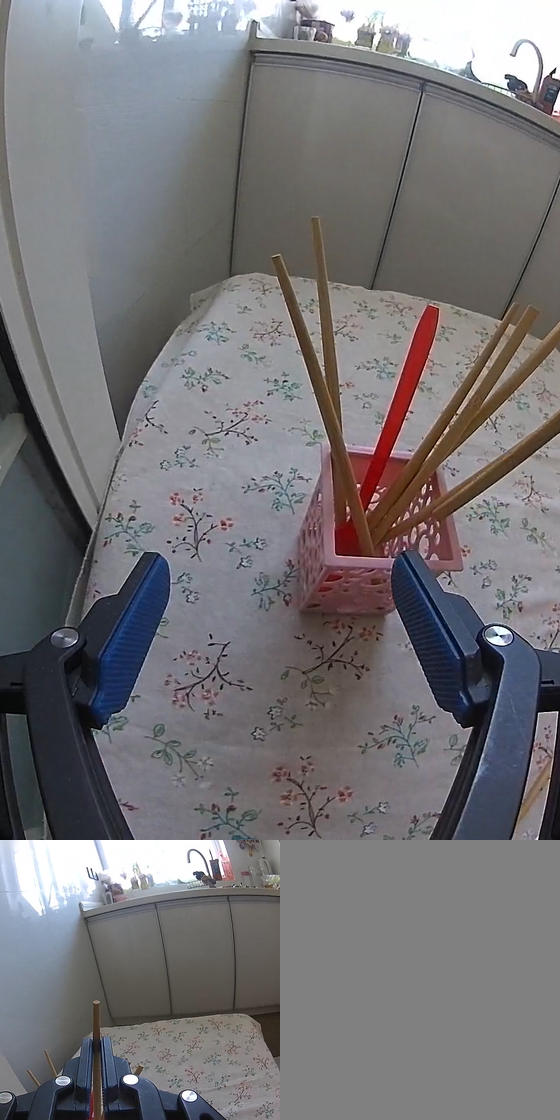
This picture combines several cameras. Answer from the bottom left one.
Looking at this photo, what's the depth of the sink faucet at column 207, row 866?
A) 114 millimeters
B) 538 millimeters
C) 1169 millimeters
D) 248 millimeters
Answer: C
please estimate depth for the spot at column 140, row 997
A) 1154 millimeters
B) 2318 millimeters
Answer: A
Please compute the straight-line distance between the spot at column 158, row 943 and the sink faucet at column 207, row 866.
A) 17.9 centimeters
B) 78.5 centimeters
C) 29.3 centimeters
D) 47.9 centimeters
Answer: B
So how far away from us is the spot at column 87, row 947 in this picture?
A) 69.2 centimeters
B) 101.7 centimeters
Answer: B
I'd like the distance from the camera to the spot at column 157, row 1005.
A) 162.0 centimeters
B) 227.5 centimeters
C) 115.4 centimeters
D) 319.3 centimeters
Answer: C
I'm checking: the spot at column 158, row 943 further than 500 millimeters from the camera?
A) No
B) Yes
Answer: B
